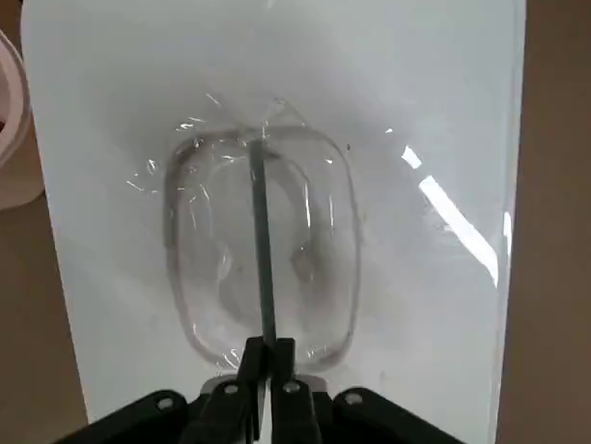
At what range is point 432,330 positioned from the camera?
17.6cm

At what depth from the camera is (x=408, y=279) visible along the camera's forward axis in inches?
6.85

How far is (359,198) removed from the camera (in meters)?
0.171

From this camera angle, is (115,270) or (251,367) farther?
(115,270)

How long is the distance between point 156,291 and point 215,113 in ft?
0.279

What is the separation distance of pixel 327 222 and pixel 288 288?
0.036 metres

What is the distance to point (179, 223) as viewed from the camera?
16.7 centimetres

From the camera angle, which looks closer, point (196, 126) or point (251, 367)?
point (251, 367)

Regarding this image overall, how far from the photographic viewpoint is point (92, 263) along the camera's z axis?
0.552 ft

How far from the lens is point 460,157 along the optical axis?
0.169 m

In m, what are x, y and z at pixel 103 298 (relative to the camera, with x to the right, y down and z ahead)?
(-0.088, 0.035, 0.171)

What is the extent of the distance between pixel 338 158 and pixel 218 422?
11.6 centimetres

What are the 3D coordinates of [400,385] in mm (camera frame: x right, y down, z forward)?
(51, 79, 179)

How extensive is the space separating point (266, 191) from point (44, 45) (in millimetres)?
105

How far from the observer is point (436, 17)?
0.517 feet

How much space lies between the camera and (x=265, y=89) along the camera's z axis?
0.522 ft

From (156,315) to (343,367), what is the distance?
9.1 cm

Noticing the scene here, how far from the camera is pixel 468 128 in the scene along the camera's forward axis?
6.60 inches

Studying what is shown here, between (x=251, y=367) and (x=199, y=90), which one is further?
(x=199, y=90)

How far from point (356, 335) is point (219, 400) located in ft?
0.292

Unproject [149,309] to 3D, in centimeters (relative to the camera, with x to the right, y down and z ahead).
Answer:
(-6.8, 4.0, 17.3)
